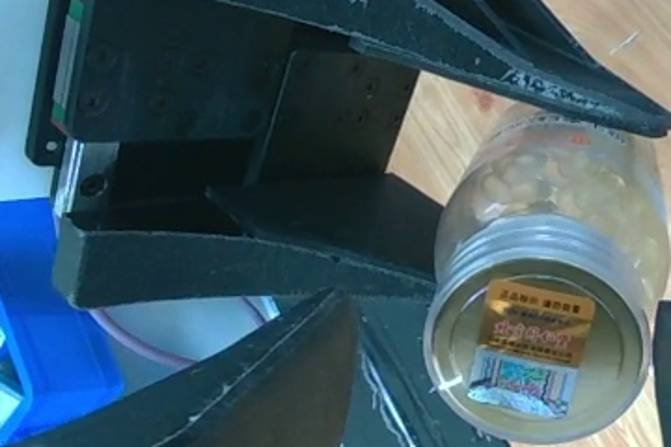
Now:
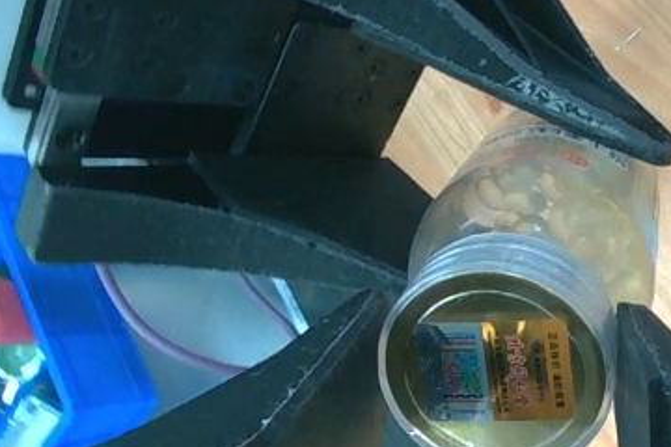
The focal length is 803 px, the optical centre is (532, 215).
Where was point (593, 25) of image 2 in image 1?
[589, 25]
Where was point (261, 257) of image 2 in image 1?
moved
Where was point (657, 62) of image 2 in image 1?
[653, 68]
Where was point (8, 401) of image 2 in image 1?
out of view
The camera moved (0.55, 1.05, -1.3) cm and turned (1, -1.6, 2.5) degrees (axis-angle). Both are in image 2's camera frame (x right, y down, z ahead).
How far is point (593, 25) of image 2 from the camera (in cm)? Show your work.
Match in image 1: (589, 25)
Lens distortion: small
Corrected for the turn = (589, 25) rotated by (-1, 1.6, -2.5) degrees = (603, 37)
Parallax in y = 37 - 25 = 12 px
Pixels from centre = 37 - 215 = -178 px
Depth = (focal length * move down - pixels from centre * move ahead) / parallax = (803 * 1.05 - (-178) * (-1.3)) / 12 = (843.15 - 231.4) / 12 = 611.75 / 12 = 51.0 cm
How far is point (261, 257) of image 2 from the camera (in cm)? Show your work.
Match in image 1: it moved, so can't triangulate
Depth by eye ~ 18.8 cm
